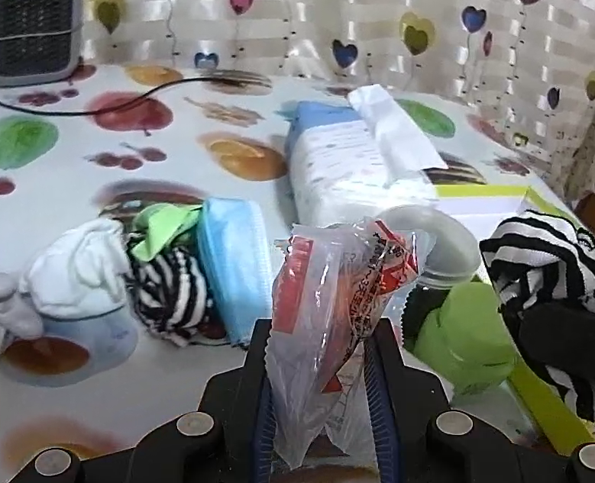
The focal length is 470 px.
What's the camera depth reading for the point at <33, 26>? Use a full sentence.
Looking through the camera, the point at <33, 26> is about 417 millimetres away.
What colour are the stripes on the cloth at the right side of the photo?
The stripes are black and white.
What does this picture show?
A black gripper holds a clear and red plastic wrapper above a fruit-patterned surface scattered with cloths, packs and other household items.
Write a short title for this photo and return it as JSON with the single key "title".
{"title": "Gripper Holding a Plastic Wrapper over a Cluttered Table"}
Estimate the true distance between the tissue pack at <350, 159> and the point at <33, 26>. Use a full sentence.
The vector from the tissue pack at <350, 159> to the point at <33, 26> has a length of 383 millimetres.
